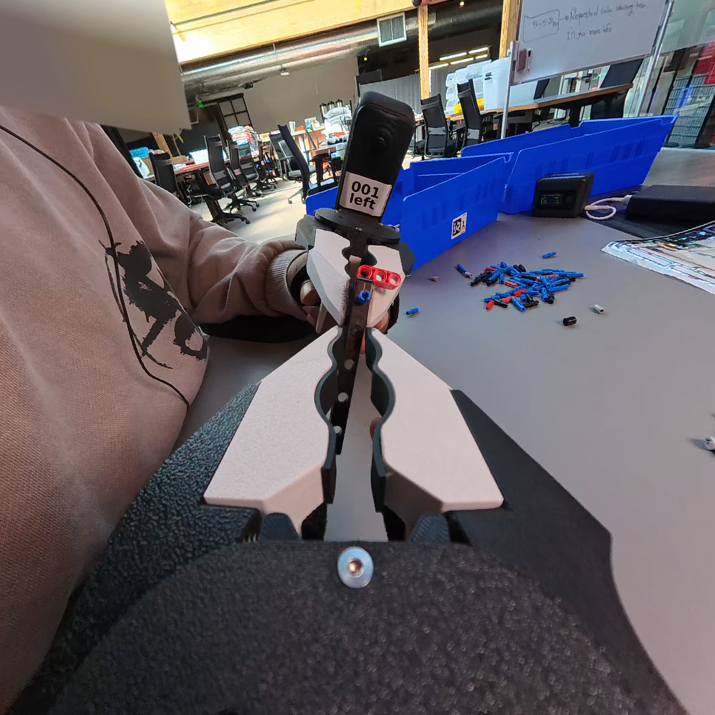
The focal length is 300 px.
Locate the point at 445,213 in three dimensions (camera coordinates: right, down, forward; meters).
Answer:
(0.127, -0.206, 0.429)

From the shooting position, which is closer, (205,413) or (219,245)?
(205,413)

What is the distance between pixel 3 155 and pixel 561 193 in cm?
63.4

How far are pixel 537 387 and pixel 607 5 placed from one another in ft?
10.693

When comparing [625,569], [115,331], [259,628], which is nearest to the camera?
[259,628]

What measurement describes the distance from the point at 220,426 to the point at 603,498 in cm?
19.6

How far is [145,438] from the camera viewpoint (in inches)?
8.34

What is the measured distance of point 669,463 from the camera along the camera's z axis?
16.9 cm

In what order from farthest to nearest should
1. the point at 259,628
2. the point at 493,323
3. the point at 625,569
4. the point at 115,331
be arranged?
the point at 493,323, the point at 115,331, the point at 625,569, the point at 259,628

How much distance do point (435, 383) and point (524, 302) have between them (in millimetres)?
274

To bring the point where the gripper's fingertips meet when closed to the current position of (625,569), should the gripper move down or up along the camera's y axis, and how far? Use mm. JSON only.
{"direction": "down", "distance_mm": 111}

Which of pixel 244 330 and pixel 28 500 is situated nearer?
pixel 28 500

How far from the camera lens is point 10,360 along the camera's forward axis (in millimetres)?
143

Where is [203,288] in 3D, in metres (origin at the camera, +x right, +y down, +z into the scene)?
(-0.180, -0.081, 0.352)

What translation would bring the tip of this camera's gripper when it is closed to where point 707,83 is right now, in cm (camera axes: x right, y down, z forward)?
(393.2, -305.6, 321.5)

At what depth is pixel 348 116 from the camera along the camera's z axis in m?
4.601

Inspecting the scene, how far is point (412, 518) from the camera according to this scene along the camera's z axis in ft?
0.238

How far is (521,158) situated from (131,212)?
1.845 ft

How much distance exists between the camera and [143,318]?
244mm

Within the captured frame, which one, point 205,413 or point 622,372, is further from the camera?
point 205,413

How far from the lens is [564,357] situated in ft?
0.817

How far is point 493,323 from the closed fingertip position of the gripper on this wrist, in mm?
205

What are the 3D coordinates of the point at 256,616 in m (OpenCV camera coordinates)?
(-0.015, 0.038, 0.044)

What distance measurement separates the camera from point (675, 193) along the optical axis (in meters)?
0.423

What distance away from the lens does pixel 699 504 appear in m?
0.152

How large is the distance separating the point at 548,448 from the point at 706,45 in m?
5.897

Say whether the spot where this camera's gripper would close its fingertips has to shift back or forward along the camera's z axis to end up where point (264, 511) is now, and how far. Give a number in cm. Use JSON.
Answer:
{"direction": "back", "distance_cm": 9.0}
